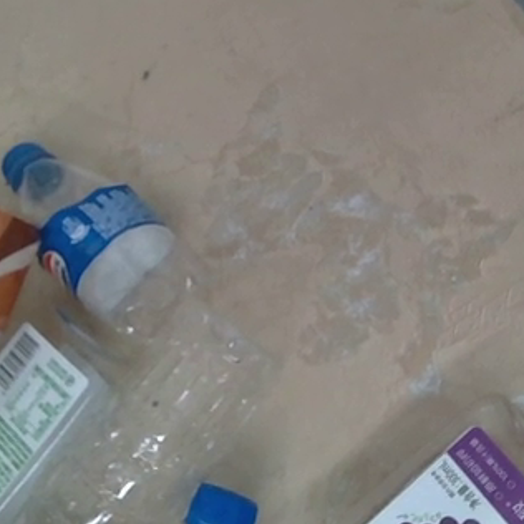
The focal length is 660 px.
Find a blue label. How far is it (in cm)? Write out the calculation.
Pixel: (82, 229)
Edge pixels: (46, 268), (137, 196)
Apparent span = √((137 - 46)² + (268 - 196)²) = 116 px
Actual span ≈ 6.2 cm
Distance from the camera = focal length × actual span / apparent span = 660 × 6.2 / 116 = 35.3 cm
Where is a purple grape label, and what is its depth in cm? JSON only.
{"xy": [483, 461], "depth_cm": 26.9}
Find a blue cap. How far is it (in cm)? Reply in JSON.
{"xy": [221, 514], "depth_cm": 28.5}
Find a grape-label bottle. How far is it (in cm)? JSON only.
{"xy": [486, 511], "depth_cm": 26.3}
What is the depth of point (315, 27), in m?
0.421
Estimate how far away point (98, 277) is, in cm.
33.1
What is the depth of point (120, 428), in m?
0.288
